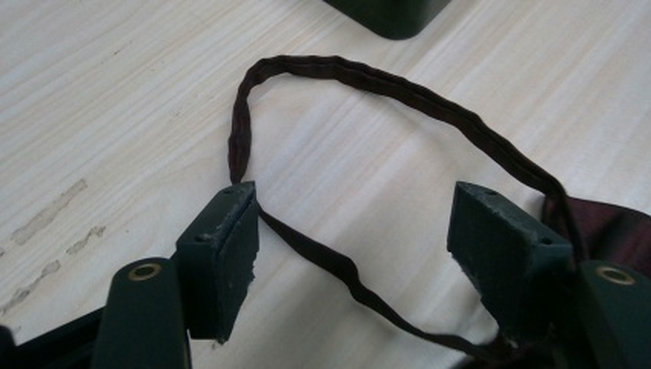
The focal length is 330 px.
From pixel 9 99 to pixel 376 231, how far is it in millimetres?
207

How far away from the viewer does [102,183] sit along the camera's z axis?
160 mm

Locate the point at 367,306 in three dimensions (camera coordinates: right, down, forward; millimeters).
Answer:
(18, 51, 140)

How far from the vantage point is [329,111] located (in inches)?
6.79

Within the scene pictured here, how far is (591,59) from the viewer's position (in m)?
0.182

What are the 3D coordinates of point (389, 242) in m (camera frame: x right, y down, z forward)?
(0.028, 0.026, 0.149)

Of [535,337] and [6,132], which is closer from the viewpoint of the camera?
[535,337]

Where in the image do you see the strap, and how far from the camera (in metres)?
(369, 79), 0.171 metres

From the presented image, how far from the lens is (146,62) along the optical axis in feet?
0.608

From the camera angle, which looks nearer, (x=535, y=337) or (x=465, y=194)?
(x=535, y=337)

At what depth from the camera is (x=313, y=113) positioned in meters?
0.172

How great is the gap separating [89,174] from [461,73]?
0.650 ft

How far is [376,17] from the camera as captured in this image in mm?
182

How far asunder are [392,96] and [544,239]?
118 millimetres

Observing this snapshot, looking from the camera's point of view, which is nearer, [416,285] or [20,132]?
[416,285]

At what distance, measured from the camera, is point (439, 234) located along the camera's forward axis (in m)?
0.150

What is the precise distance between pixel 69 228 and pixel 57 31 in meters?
0.125

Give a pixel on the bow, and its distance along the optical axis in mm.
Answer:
[614, 223], 136 mm

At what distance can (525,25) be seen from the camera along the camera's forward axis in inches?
7.54
